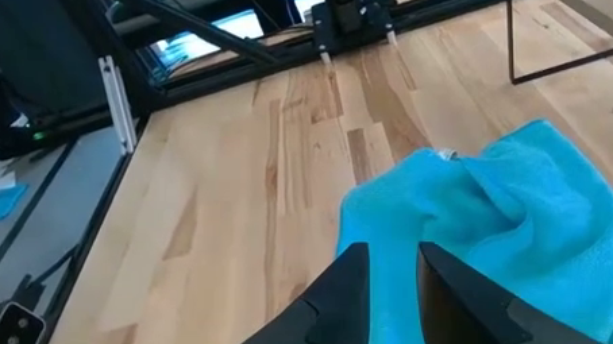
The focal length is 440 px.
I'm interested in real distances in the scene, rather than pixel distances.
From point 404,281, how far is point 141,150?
471 millimetres

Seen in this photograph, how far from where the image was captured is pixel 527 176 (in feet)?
1.076

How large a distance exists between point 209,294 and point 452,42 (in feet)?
1.521

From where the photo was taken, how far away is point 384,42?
0.676m

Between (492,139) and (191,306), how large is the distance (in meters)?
0.333

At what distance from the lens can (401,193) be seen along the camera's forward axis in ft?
1.136

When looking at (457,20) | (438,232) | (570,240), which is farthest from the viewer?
(457,20)

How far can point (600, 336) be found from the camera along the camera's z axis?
24.8cm

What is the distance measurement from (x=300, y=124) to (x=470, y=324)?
518mm

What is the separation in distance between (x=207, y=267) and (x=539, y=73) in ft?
1.398

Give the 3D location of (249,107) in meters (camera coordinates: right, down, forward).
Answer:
(-0.082, -0.095, 0.661)

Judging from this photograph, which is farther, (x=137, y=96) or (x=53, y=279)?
(x=137, y=96)

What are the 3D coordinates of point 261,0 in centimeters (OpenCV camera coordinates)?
(-9.6, -37.9, 99.3)

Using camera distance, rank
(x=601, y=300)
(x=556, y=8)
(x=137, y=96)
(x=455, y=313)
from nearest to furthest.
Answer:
(x=455, y=313)
(x=601, y=300)
(x=556, y=8)
(x=137, y=96)

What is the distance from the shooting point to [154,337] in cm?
39.2

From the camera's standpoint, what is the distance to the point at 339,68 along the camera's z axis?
662 millimetres

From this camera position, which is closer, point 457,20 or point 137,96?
point 457,20

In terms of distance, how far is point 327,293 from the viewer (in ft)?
0.245

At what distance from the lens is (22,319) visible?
416 millimetres

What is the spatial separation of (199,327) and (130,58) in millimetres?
487

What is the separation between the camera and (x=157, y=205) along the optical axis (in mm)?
544

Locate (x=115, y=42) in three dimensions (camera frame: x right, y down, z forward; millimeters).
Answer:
(-282, -193, 694)

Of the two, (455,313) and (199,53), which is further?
(199,53)
